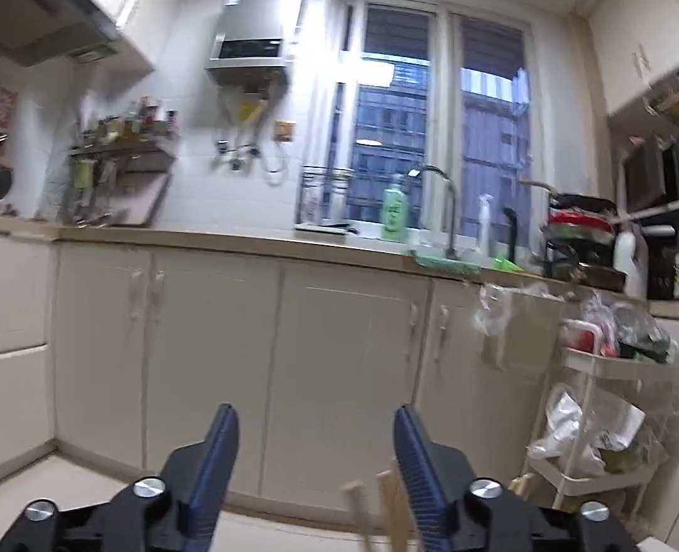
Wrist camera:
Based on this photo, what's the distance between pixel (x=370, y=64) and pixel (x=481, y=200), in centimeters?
From pixel (x=370, y=64) to pixel (x=481, y=200) it is 86.1 cm.
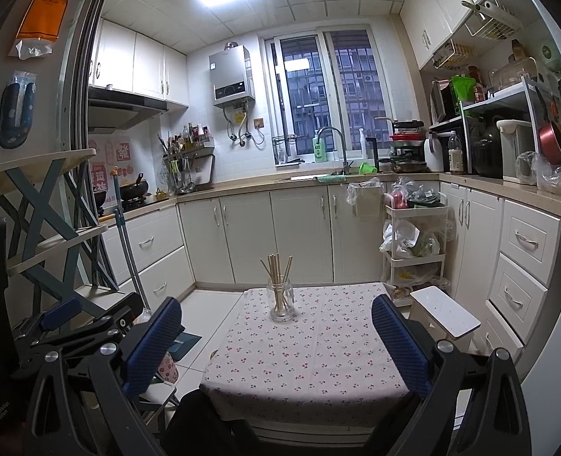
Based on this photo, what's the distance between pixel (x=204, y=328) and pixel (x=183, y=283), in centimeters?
From pixel (x=204, y=328) to pixel (x=183, y=283) it is 50.6 cm.
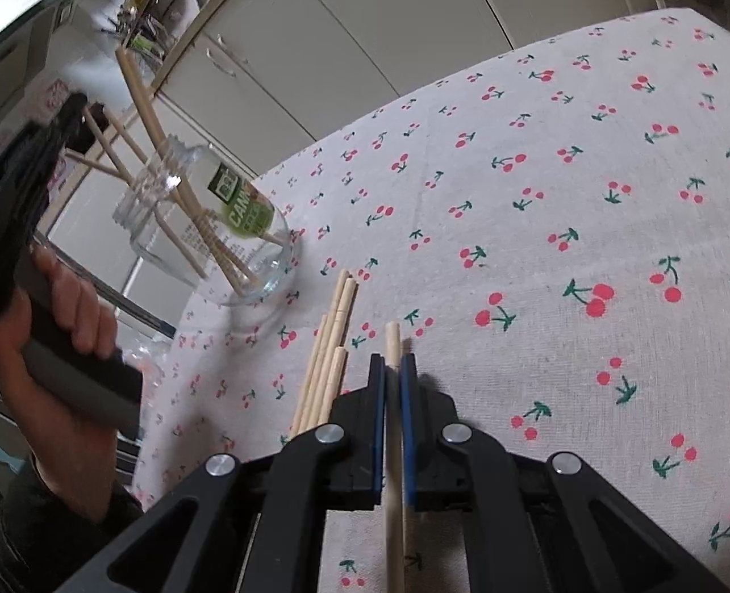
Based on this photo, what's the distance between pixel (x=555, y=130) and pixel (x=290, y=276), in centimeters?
From pixel (x=555, y=130) to pixel (x=290, y=276) it is 18.4 cm.
